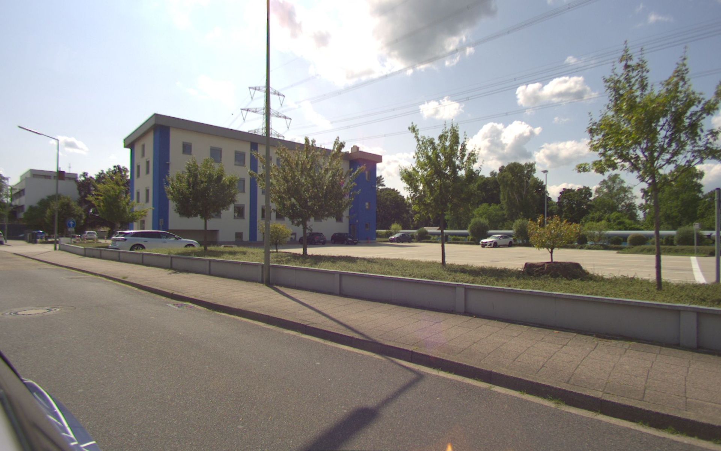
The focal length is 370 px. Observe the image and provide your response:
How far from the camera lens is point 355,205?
13228 millimetres

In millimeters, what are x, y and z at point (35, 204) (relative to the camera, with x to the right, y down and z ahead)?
(-65594, -3951, 77056)

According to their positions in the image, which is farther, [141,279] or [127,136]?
[127,136]

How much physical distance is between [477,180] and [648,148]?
4.41 m

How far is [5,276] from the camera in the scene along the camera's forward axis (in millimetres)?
9923

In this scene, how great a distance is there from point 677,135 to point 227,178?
1485cm

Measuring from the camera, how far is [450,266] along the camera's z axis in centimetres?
665

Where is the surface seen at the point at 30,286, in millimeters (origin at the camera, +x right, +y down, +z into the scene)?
(-7140, 1333, 8243)

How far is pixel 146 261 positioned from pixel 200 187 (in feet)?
11.6

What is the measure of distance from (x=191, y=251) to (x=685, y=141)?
528 inches

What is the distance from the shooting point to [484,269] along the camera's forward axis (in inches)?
274

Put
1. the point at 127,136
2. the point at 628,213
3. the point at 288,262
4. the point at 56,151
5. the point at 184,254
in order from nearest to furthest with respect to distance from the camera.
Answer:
the point at 288,262 → the point at 184,254 → the point at 56,151 → the point at 127,136 → the point at 628,213

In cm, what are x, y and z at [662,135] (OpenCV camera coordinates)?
(473, -133, 576)

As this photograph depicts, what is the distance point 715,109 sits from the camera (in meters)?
5.48

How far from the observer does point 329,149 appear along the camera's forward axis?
1429 centimetres

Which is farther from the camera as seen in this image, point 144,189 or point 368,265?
point 144,189

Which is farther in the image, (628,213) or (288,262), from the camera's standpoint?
(628,213)

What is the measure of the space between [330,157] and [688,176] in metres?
96.4

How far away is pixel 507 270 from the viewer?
6545 mm

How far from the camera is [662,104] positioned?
5.95m

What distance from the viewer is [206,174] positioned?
15.6 m

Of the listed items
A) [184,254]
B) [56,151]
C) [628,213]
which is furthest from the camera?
[628,213]

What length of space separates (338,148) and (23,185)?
91.0 meters
